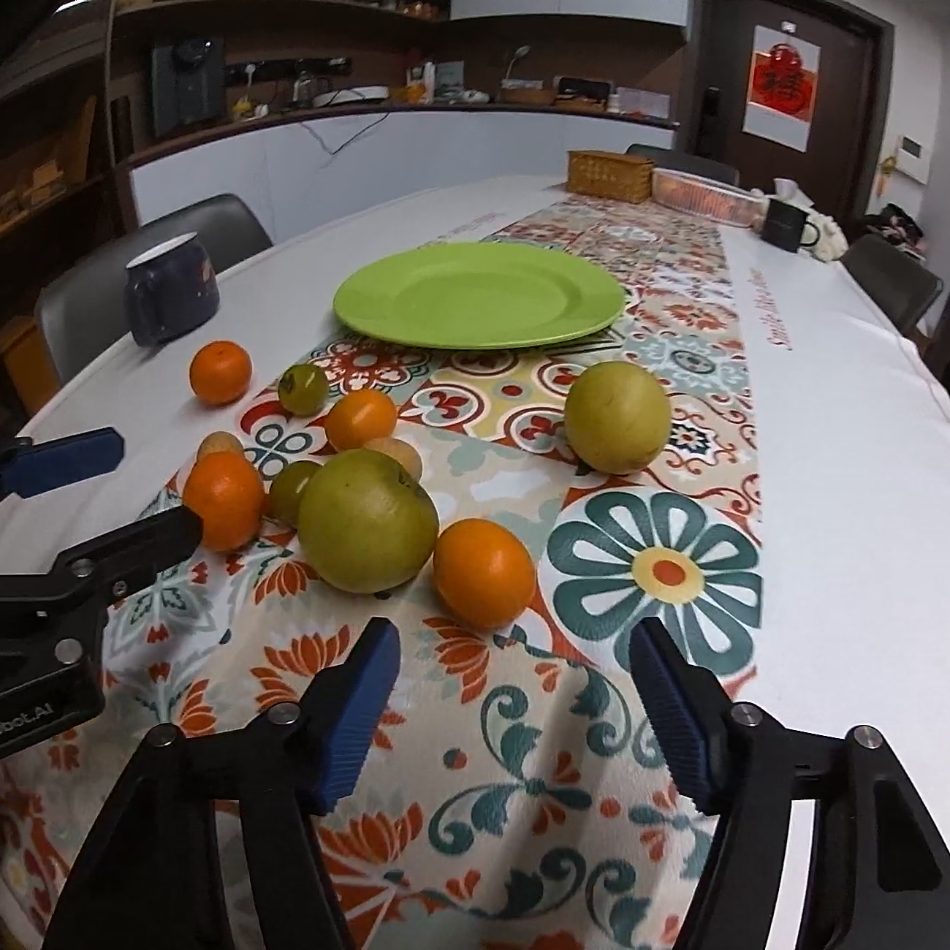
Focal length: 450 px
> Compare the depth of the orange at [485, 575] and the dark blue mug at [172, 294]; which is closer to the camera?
The orange
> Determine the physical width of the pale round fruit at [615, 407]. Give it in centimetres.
4.4 centimetres
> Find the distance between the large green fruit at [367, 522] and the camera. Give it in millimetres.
131 millimetres
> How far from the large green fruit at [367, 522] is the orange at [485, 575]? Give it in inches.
1.5 inches
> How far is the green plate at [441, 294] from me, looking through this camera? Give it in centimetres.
32.5 centimetres
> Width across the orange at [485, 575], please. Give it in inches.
1.2 inches
